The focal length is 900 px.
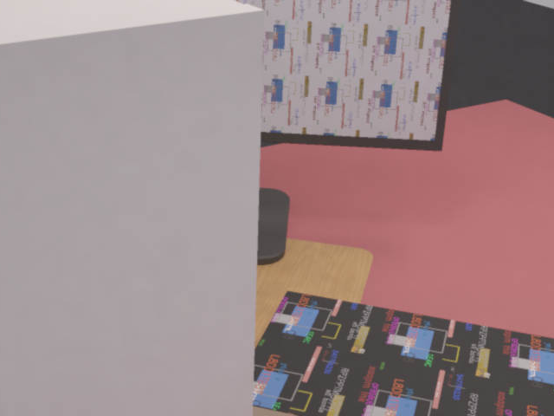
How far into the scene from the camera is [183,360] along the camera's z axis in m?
0.453

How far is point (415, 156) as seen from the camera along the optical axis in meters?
1.169

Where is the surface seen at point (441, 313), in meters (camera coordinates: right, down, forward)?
(0.150, 0.096, 0.822)

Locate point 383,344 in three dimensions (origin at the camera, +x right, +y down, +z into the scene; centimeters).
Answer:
(8.9, 11.4, 74.9)

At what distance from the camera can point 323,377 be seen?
0.705m

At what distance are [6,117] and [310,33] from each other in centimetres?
55.3

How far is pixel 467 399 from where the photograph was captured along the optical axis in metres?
0.685

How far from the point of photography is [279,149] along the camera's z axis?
117.5 cm

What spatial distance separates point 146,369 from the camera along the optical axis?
17.34 inches

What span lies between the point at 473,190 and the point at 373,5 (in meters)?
0.317

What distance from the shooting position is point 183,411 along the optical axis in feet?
1.529

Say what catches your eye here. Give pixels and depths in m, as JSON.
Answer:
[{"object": "book", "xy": [402, 365], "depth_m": 0.723}]

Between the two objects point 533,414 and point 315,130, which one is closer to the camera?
point 533,414

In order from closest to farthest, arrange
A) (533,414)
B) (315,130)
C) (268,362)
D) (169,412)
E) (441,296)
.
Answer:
(169,412)
(533,414)
(268,362)
(441,296)
(315,130)

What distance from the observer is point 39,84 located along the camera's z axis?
352 millimetres

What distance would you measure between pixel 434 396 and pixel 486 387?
0.044 meters

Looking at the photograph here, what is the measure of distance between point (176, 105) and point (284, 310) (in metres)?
0.424

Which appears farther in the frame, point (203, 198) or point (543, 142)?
point (543, 142)
